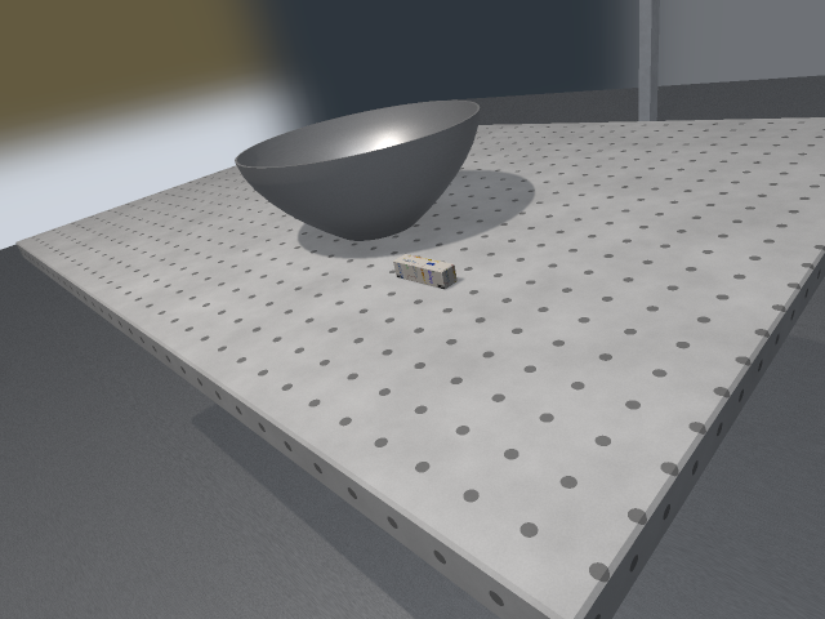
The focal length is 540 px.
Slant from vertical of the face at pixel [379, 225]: 48°
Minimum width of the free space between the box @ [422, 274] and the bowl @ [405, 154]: 5.5 cm
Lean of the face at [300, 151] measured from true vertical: 25°
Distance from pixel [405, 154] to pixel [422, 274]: 10.2 cm
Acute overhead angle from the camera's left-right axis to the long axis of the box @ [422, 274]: 45°
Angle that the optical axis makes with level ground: 28°
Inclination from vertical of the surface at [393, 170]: 24°
